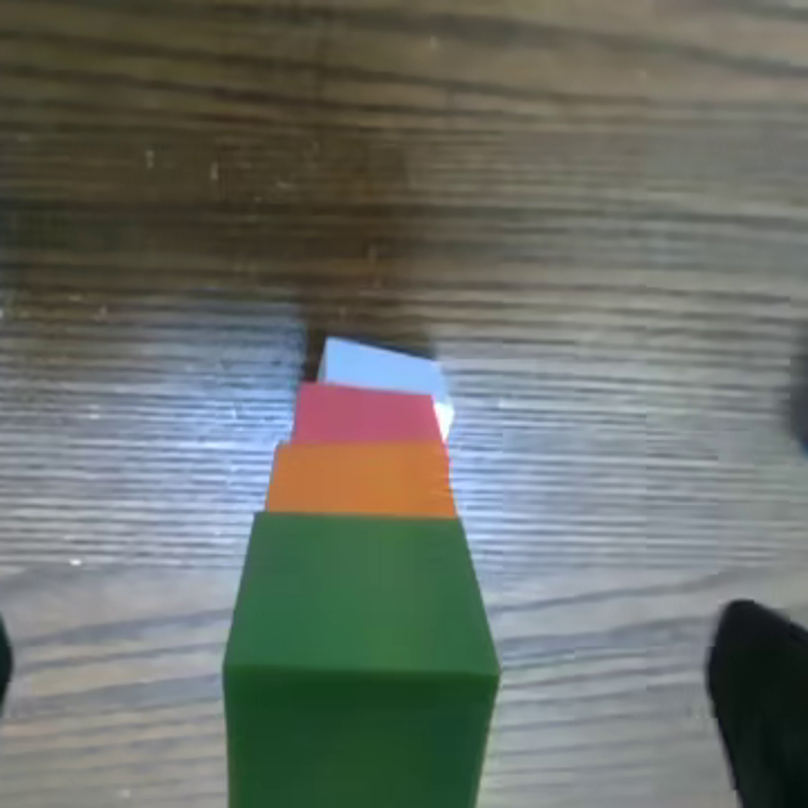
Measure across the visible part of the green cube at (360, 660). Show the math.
Real size ≈ 2.6 cm
Edge pixels: (225, 660), (497, 660)
Size in pixels = 497 - 225 = 272 px
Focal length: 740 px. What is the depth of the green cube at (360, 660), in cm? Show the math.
Distance from the camera = focal length × real size / size in pixels = 740 × 2.6 / 272 = 7.1 cm
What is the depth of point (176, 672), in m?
0.20
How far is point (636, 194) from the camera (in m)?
0.15
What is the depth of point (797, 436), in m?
0.17
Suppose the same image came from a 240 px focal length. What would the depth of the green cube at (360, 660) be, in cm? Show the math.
Distance from the camera = focal length × real size / size in pixels = 240 × 2.6 / 272 = 2.3 cm
